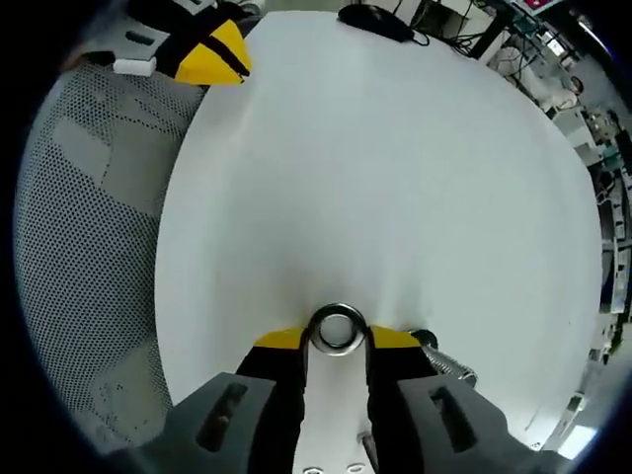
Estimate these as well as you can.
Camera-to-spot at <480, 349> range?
132 millimeters
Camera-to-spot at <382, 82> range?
161 millimeters
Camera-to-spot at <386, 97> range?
157 millimeters
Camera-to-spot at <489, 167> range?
160 millimeters
